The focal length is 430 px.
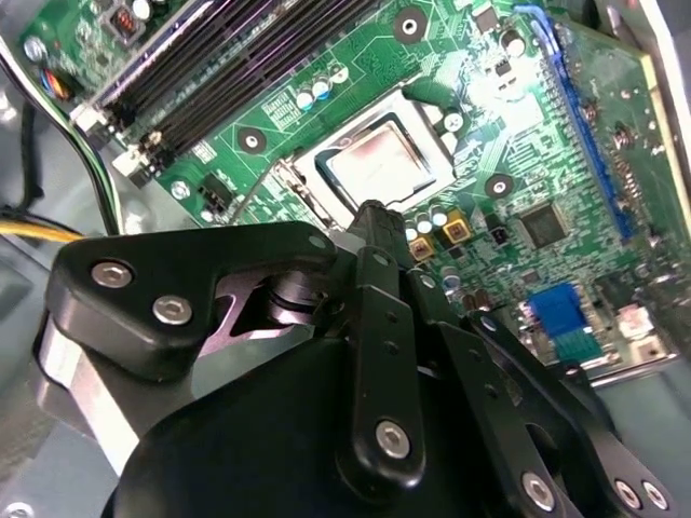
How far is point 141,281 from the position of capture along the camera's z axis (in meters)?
0.08

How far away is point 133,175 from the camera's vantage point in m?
0.17

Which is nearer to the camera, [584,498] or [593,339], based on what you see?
[584,498]

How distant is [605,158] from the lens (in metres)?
0.15

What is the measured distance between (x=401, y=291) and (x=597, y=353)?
0.13 meters

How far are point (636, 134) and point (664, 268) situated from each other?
0.223 ft

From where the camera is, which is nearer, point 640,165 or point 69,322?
point 69,322

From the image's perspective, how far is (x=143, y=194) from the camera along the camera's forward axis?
0.21 m

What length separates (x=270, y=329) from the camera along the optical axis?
0.11 m

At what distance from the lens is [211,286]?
0.08 metres

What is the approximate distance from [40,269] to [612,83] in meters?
0.28

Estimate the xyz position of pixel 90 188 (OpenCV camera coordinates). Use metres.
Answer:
(-0.126, -0.034, 0.210)

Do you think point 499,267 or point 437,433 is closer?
point 437,433

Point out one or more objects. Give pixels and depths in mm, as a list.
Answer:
- cpu (379, 168): 176 mm

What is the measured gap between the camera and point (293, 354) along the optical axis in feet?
0.27

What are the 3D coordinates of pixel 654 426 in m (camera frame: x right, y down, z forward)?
(0.126, 0.069, 0.172)

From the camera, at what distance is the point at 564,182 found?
7.12 inches

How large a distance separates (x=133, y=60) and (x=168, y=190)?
2.89 inches
